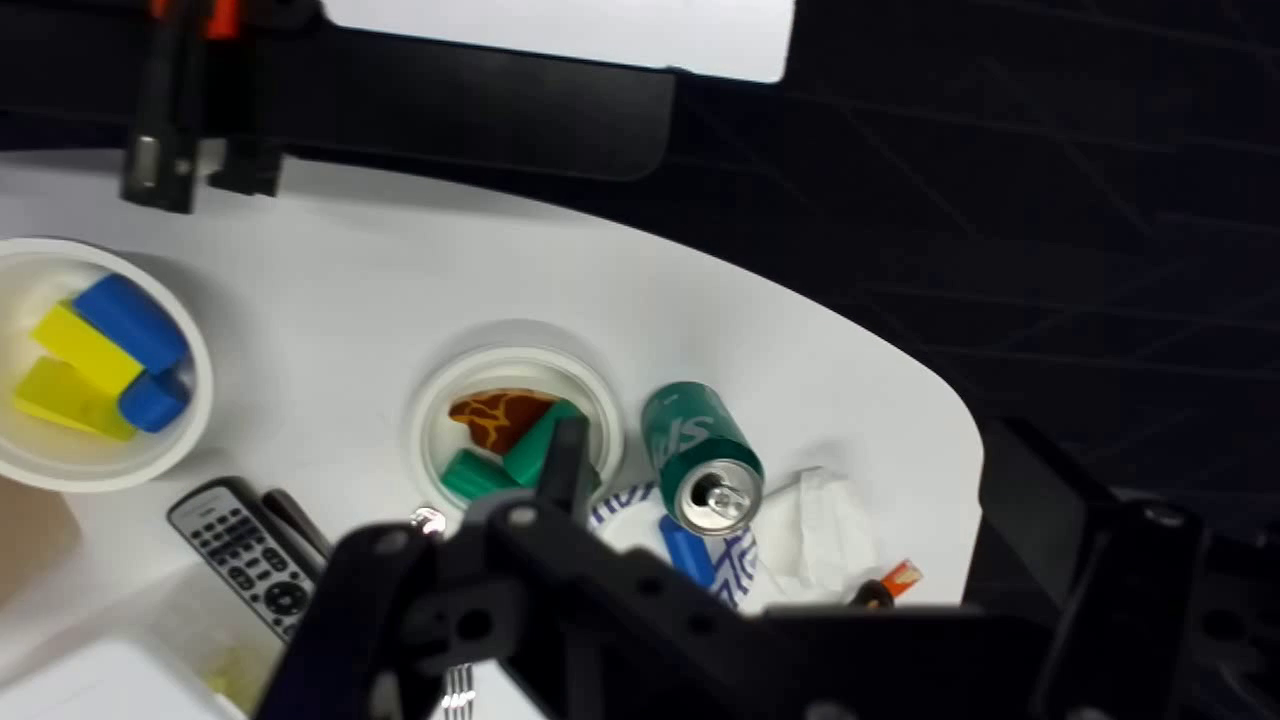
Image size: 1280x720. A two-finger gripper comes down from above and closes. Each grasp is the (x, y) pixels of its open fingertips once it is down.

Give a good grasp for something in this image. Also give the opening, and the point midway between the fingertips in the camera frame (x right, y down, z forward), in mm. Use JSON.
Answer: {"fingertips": [[646, 501], [765, 441]], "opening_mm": 86, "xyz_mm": [38, 69, 471]}

